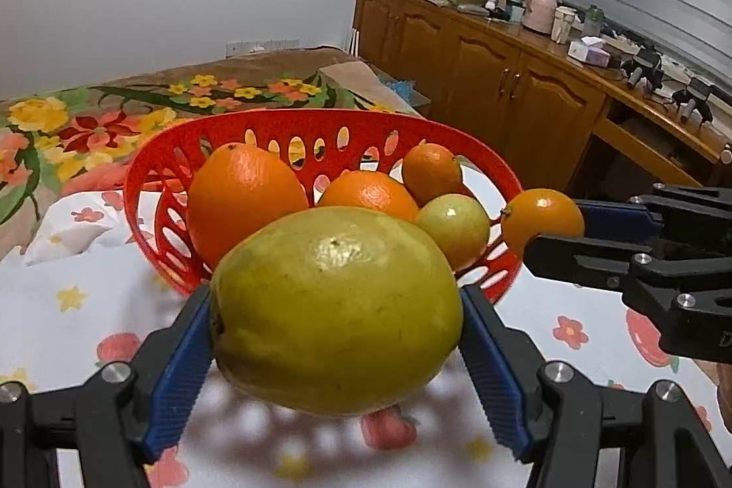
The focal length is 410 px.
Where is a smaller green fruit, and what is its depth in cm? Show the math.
Position in the image: (456, 223)
Endpoints: (435, 198), (481, 255)
Span in pixels = sqrt((481 - 435)**2 + (255 - 198)**2) = 73 px
Actual span ~ 4.5 cm
Depth = focal length * actual span / span in pixels = 410 * 4.5 / 73 = 25.3 cm
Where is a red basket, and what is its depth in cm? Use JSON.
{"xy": [167, 164], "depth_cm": 25.3}
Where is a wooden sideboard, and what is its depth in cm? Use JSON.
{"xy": [559, 119], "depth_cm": 127.5}
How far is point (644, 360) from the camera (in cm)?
25.4
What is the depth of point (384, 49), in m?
2.080
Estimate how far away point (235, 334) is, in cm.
9.1
